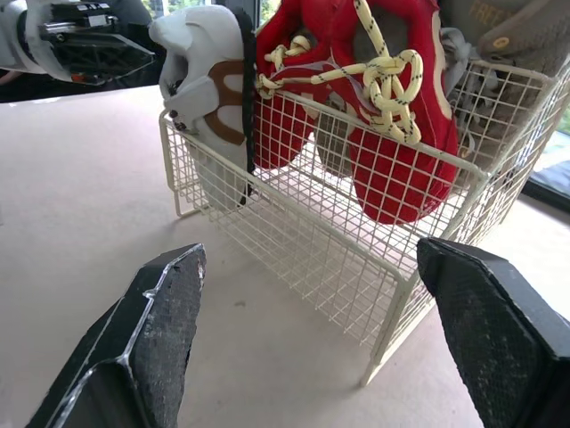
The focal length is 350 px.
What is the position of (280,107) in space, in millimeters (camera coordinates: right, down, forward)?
(-5, -89, 284)

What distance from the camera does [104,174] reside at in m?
0.422

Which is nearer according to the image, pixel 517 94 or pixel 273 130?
pixel 517 94

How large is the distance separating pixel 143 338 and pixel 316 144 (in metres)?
0.262

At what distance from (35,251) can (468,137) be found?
0.376 m

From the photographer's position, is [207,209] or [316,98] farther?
[207,209]

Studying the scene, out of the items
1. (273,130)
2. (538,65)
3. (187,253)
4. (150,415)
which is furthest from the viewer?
(273,130)

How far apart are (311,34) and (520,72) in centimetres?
13.9

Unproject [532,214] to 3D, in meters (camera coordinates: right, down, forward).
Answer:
(0.294, -0.004, 0.413)

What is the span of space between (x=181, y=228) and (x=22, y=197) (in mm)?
186

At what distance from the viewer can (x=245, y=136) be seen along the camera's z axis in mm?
294

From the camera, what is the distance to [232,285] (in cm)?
30.2

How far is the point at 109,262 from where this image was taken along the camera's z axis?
313 mm

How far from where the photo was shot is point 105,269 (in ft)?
1.005

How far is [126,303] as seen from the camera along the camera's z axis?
0.223 ft

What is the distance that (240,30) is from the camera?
260 mm

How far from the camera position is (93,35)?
27.0cm

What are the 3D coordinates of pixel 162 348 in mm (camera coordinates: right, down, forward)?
(-25, 26, 70)

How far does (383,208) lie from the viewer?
0.256 meters

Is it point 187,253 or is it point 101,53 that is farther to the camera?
point 101,53

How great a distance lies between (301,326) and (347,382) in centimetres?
5.3

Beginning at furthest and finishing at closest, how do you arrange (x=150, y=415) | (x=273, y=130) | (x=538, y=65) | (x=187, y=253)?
1. (x=273, y=130)
2. (x=538, y=65)
3. (x=187, y=253)
4. (x=150, y=415)

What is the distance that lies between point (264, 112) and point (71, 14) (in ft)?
0.560
